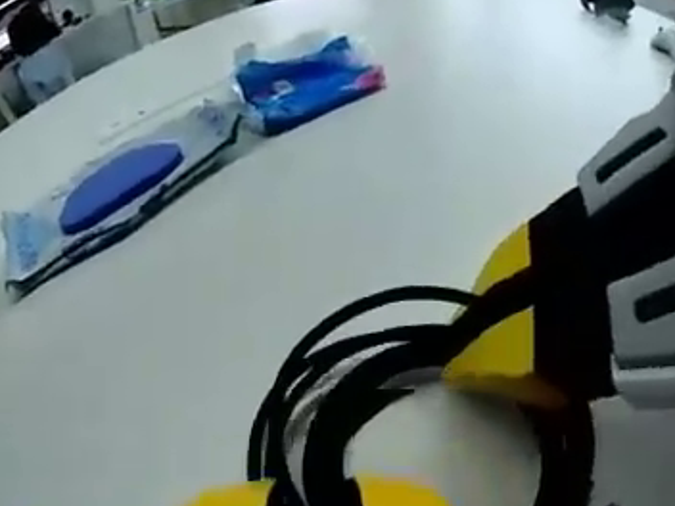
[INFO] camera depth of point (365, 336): 158 millimeters
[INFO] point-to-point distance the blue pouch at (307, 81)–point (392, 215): 196 millimeters
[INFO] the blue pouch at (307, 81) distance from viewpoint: 349 millimeters
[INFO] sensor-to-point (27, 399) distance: 159 millimeters
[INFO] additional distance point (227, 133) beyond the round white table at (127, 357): 110 millimeters
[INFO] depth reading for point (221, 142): 279 millimeters
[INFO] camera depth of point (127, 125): 406 millimeters
